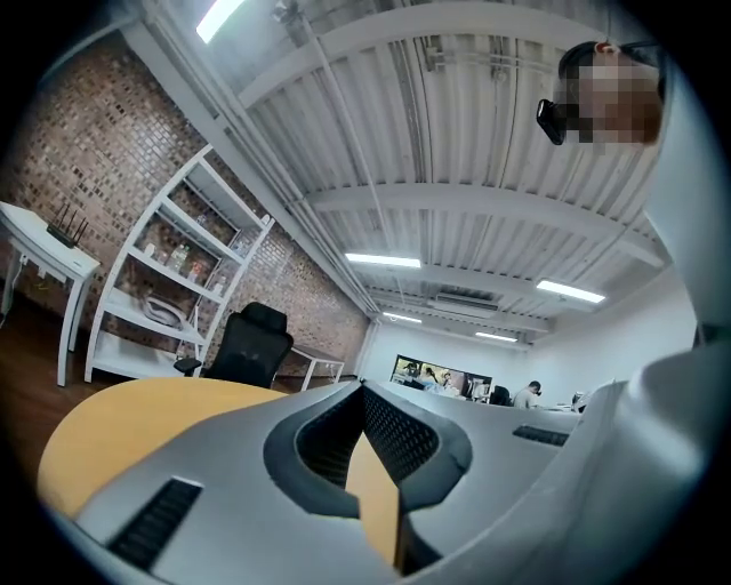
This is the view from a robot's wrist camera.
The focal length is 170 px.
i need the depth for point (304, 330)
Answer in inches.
118.1
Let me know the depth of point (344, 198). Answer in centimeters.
185.4
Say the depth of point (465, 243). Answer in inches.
83.1
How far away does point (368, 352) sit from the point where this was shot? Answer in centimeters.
521.1
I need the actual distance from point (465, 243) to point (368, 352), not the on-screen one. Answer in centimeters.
418.6
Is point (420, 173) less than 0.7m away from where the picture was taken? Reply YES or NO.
NO
